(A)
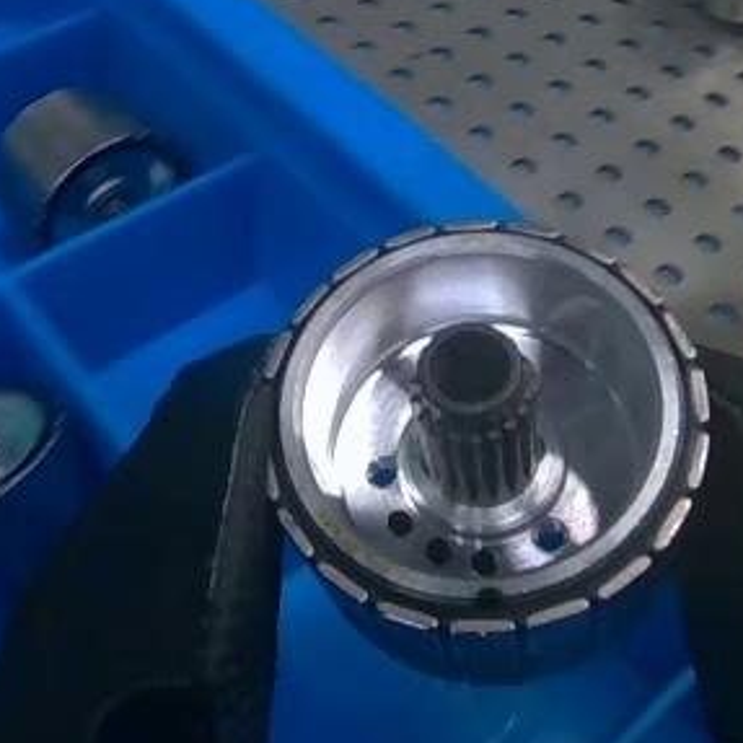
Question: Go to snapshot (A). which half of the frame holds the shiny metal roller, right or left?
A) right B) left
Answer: A)

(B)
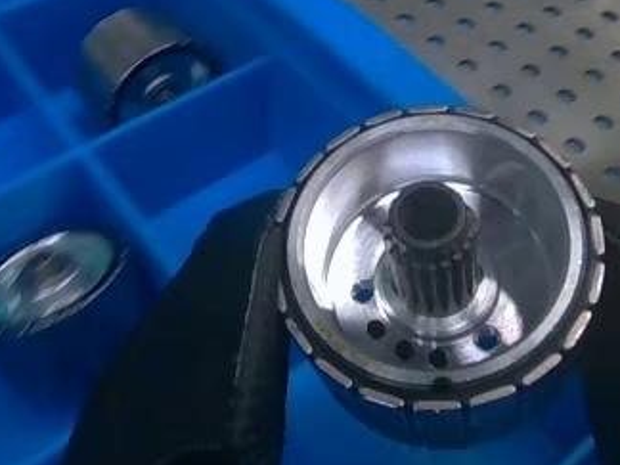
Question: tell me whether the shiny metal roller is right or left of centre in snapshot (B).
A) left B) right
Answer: B)

